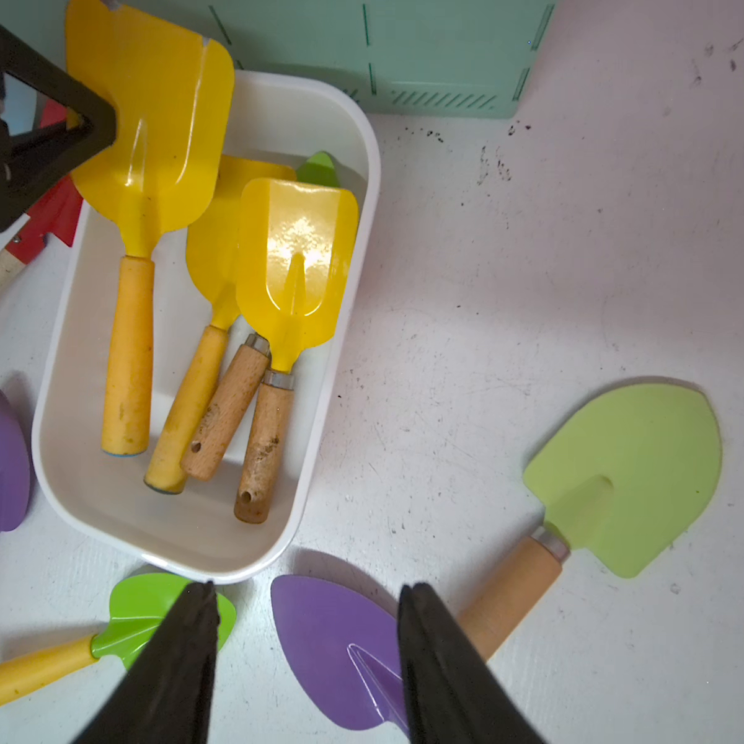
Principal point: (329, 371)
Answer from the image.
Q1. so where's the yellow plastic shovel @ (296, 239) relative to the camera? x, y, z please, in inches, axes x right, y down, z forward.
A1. (-0.5, -2.9, 9.7)

